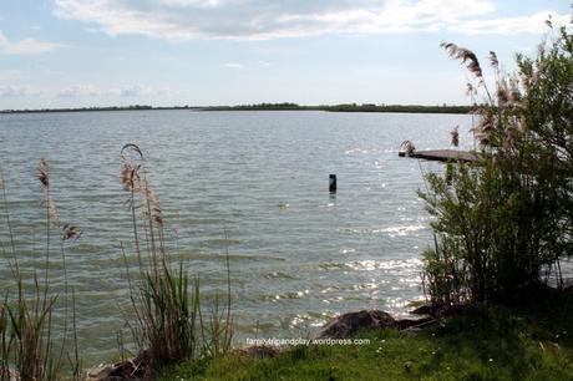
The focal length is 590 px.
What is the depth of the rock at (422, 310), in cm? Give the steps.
Opposite edges: (410, 311), (432, 311)
Real span: about 31.3 cm
Apparent span = 432 - 410 = 22 px
Distance = focal length * real span / apparent span = 590 * 31.3 / 22 = 839.4 cm
